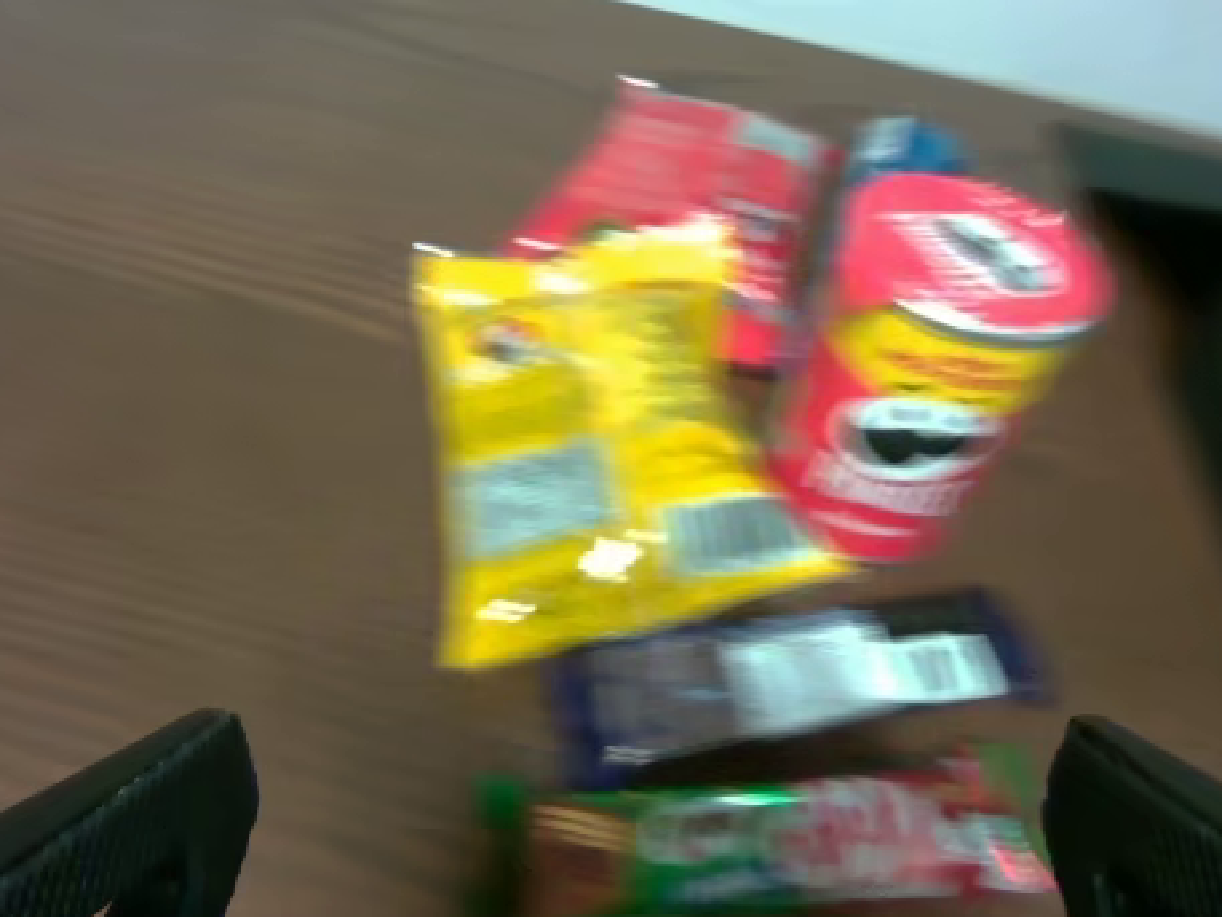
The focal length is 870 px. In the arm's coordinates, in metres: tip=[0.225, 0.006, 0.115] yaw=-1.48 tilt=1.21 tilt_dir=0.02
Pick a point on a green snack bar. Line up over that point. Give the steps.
Green snack bar: pixel (771, 835)
Going straight down, the gripper lands: below the picture
Offset right in the picture ≈ 0.050 m
Offset up in the picture ≈ 0.032 m
Picture right, in the arm's axes = (cos(yaw), sin(yaw)) = (cos(-1.48), sin(-1.48)) = (0.091, -0.996)
Picture up, in the arm's axes = (-sin(yaw), cos(yaw)) = (0.996, 0.091)
Move = offset right × picture right + offset up × picture up = 0.050 × (0.091, -0.996) + 0.032 × (0.996, 0.091) = (0.036, -0.047) m
Target = tip + move = (0.225, 0.006) + (0.036, -0.047) = (0.261, -0.041) m
Distance to move = √(0.036² + (-0.047)²) = 0.059 m
Lined up before the move (within 0.02 m)? 0.059 ≥ 0.02, so no
